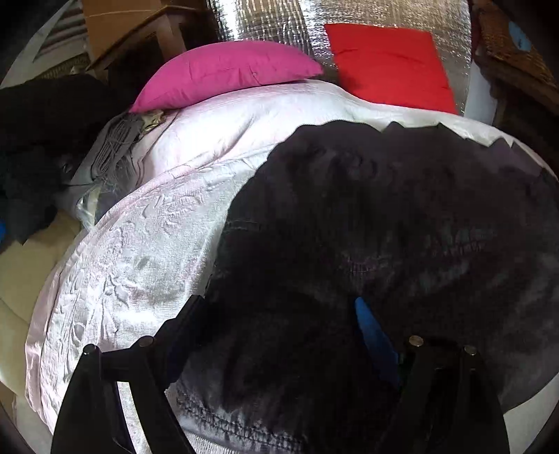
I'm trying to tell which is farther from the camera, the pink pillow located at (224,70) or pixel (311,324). pink pillow located at (224,70)
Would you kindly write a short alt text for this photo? Black gripper fingers in front of a large dark cloth spread over white bedding, with a pink and a red cushion behind.
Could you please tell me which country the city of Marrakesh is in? Marrakesh is in Morocco.
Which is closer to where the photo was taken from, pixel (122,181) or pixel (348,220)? pixel (348,220)
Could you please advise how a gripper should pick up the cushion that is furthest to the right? Pinch the red cushion gently by an edge or corner and lift it slowly so the fabric isn't strained.
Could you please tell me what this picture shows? It shows a rumpled black piece of fabric lying on a white textured cover, with two bright cushions at the back, a shiny silvery surface behind them and dark gripper fingers in the foreground.
